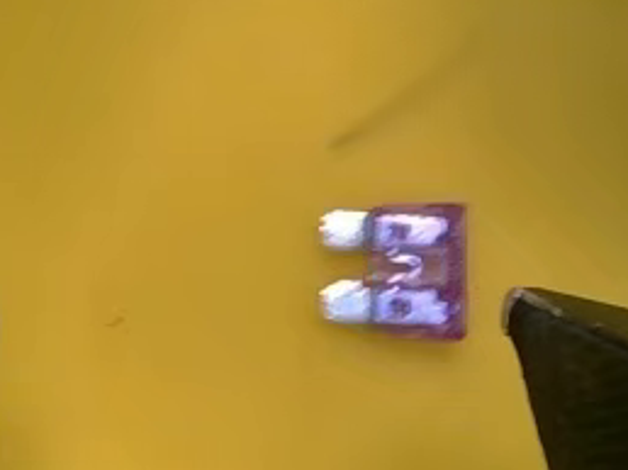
1. The purple fuse seen at (407, 271) is how far from the camera (centimetres)?
Approx. 13.0 cm.
2. Estimate the true distance between the spot at pixel (174, 405) and the purple fuse seen at (407, 271). Report lengths in centimetres.
Approx. 3.6 cm.
3. What's the depth of the spot at pixel (595, 337) in this frame (centimetres)?
Approx. 8.7 cm.
4. Let me know the depth of the spot at pixel (169, 93). Report lengths in centimetres.
Approx. 13.1 cm.
5. Need depth of the spot at pixel (310, 198) from the camera. Report lengths in centimetres.
Approx. 13.2 cm.
6. What distance separates the spot at pixel (174, 405) from the camera (centimetres)?
Approx. 11.9 cm.
